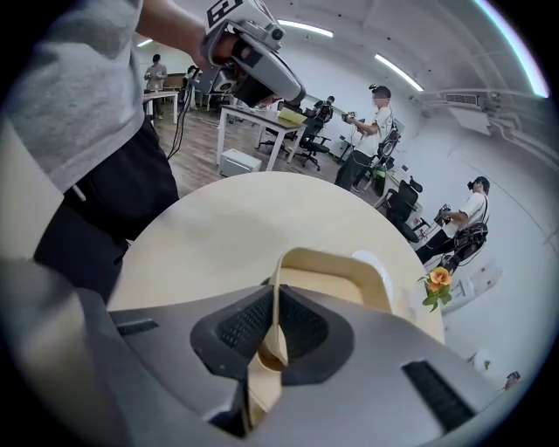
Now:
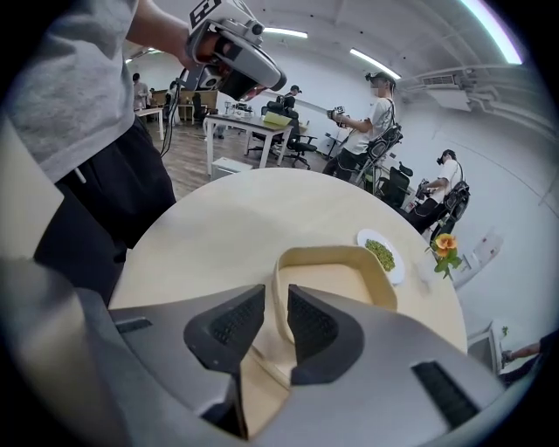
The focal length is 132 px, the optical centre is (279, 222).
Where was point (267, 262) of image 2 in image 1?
[259, 276]
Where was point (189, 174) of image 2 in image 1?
[198, 161]
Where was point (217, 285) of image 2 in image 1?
[208, 294]
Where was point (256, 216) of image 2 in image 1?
[254, 226]
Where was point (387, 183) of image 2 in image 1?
[395, 195]
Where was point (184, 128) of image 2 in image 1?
[198, 114]
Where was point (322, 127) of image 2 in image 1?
[337, 129]
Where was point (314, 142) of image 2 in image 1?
[328, 144]
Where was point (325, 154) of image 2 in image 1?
[337, 156]
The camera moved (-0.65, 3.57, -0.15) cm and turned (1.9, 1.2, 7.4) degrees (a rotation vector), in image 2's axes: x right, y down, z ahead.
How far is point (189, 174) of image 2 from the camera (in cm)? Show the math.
Same point in image 1: (198, 161)
Lens distortion: too large to triangulate
Depth: about 152.2 cm
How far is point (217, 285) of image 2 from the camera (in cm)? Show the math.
Same point in image 1: (208, 294)
Lens distortion: too large to triangulate
Depth: about 15.5 cm
